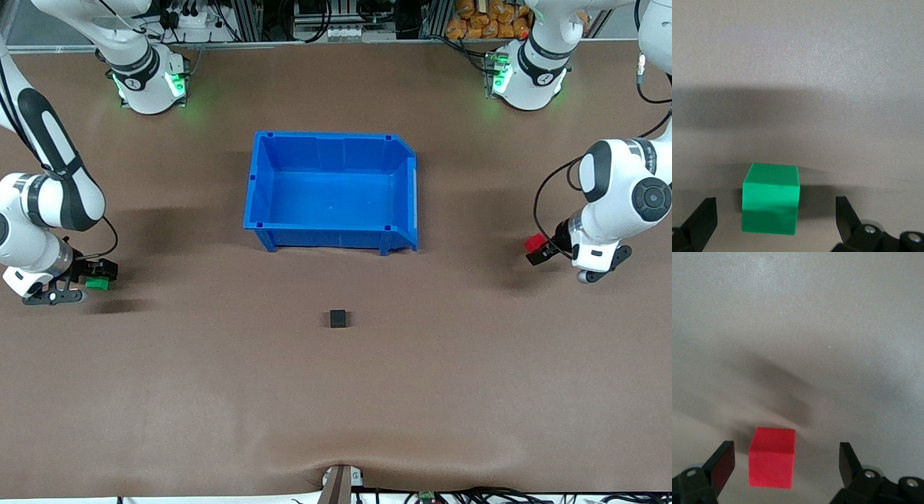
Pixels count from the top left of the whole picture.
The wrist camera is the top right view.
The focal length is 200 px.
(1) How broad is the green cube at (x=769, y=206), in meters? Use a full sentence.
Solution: A gripper closing on the green cube at (x=769, y=206) needs an opening of about 0.035 m.
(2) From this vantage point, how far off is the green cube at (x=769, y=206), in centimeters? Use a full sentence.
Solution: Measured from the camera, the green cube at (x=769, y=206) is 12.3 cm away.
